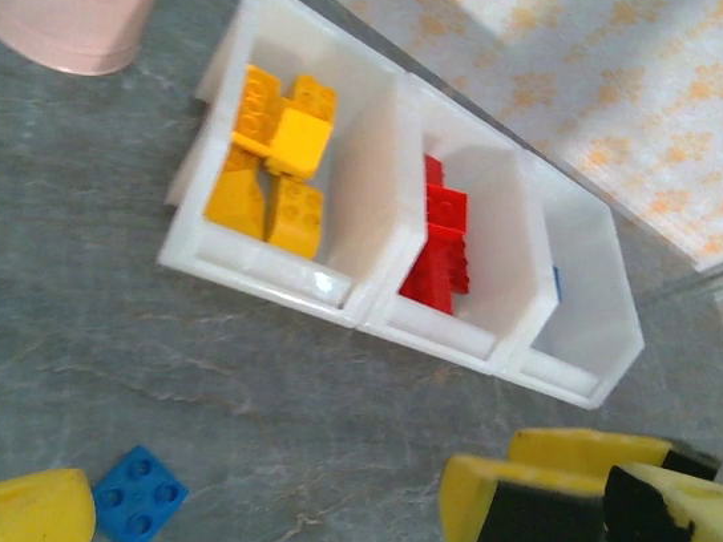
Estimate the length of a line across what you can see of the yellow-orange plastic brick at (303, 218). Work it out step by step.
Real span ≈ 3.4 cm
Opposite edges: (271, 214), (322, 221)
Span in pixels = √((322 − 271)² + (221 − 214)²) = 51 px
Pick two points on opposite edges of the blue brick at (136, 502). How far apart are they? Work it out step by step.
Real span ≈ 3.2 cm
Opposite edges: (107, 473), (160, 526)
Span in pixels = √((160 − 107)² + (526 − 473)²) = 75 px
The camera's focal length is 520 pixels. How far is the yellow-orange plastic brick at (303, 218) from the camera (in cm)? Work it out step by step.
Distance from the camera = focal length × real span / span in pixels = 520 × 3.4 / 51 = 34.7 cm
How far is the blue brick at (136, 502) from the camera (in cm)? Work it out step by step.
Distance from the camera = focal length × real span / span in pixels = 520 × 3.2 / 75 = 22.2 cm
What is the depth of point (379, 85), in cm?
35.9
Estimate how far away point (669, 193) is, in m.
0.704
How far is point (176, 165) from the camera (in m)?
0.319
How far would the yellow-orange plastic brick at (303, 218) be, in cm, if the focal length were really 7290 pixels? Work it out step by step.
Distance from the camera = focal length × real span / span in pixels = 7290 × 3.4 / 51 = 486.0 cm
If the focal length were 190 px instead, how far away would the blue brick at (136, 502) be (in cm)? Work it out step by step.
Distance from the camera = focal length × real span / span in pixels = 190 × 3.2 / 75 = 8.1 cm
